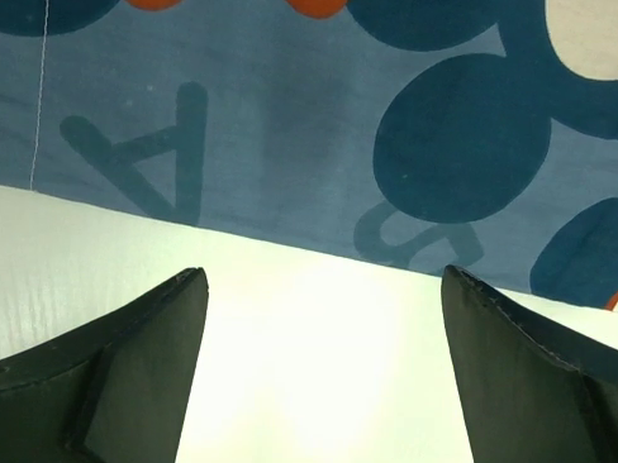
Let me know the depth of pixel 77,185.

Close to 0.18 m.

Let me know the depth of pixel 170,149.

Close to 0.18 m.

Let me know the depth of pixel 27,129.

Close to 0.17 m.

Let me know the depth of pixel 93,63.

Close to 0.16 m.

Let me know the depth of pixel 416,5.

Close to 0.16 m.

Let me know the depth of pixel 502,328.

Close to 0.10 m.

